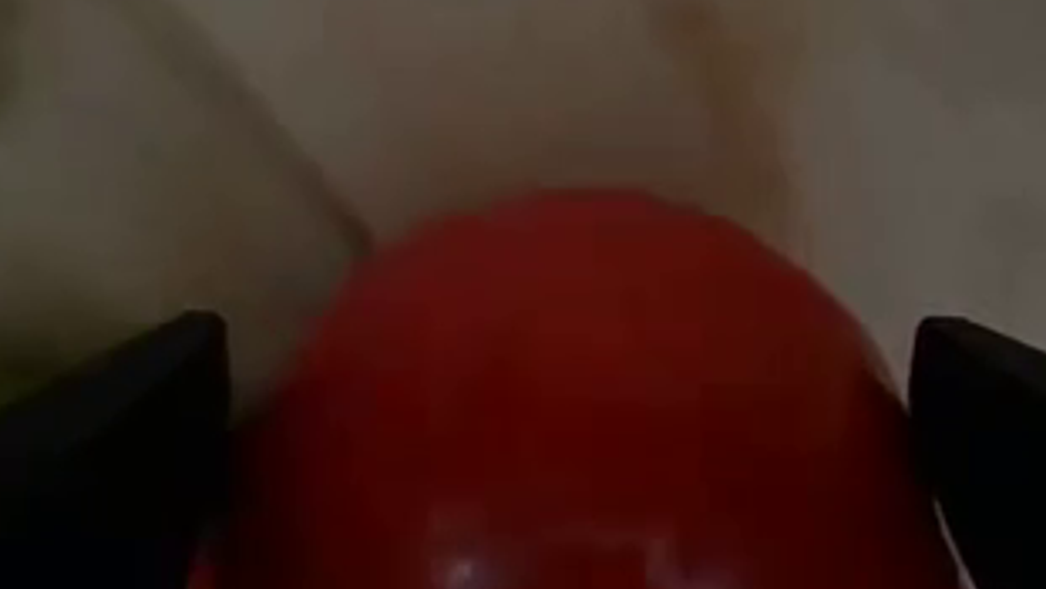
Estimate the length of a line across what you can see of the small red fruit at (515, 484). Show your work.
True size ≈ 6.5 cm
Opposite edges: (233, 484), (916, 484)
Size in the image = 916 - 233 = 683 px
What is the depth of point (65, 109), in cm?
14.0
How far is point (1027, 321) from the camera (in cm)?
15.9
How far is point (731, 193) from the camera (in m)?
0.144
